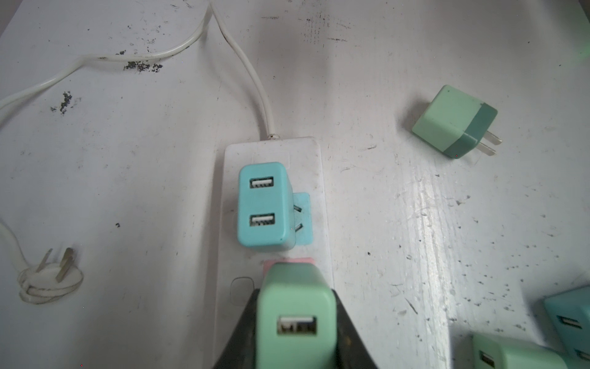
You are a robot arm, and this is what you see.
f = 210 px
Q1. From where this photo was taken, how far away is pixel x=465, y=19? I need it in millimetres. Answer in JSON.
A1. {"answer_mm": 226}

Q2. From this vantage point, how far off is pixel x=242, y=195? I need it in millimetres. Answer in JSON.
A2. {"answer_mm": 105}

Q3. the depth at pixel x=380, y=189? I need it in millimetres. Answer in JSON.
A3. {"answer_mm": 178}

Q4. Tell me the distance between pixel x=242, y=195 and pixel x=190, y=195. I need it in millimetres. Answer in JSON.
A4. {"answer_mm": 109}

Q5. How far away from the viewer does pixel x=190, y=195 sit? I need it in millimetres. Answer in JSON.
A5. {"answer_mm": 190}

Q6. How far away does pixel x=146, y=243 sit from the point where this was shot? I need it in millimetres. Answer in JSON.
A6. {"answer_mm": 179}

